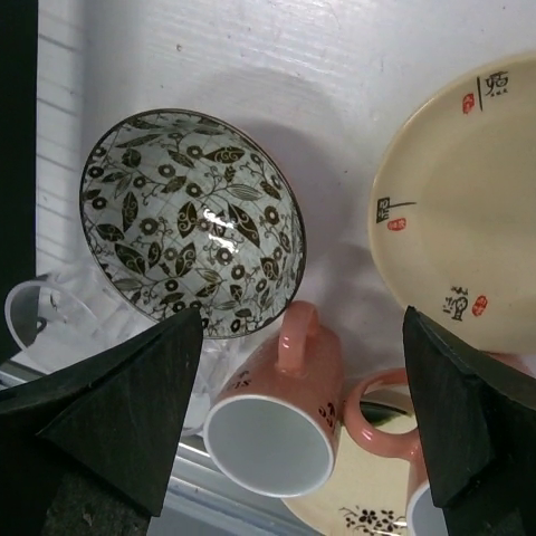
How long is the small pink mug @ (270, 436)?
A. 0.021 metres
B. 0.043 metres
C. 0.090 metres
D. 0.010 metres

C

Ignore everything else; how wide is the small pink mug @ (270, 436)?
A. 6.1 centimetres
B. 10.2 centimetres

A

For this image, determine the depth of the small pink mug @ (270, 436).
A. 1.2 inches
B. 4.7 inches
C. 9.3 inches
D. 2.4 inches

C

